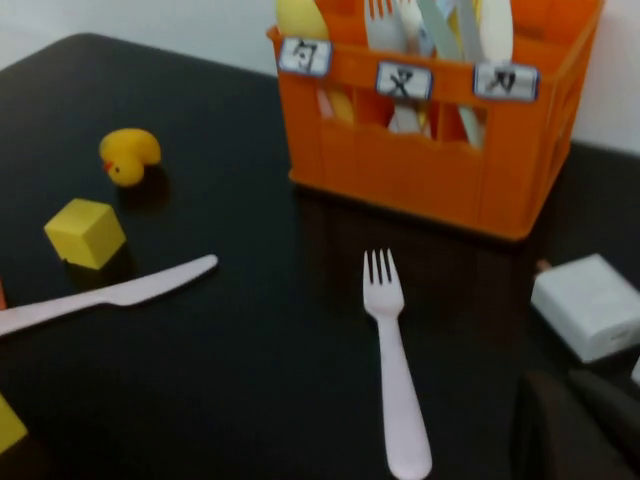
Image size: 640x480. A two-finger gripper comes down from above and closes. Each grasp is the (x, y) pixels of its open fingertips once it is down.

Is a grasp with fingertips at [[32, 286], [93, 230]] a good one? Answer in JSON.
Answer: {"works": false, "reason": "finger_hits_object"}

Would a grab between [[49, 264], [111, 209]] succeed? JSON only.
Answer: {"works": true}

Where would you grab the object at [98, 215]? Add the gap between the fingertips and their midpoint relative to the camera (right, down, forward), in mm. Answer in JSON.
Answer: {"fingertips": [[49, 274], [124, 204]], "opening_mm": 81, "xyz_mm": [-169, -12, 449]}

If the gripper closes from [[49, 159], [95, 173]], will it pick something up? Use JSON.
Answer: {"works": false, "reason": "misses"}

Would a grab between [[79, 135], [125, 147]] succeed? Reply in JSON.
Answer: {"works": false, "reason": "finger_hits_object"}

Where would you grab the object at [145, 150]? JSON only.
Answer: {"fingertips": [[94, 175], [162, 139]]}

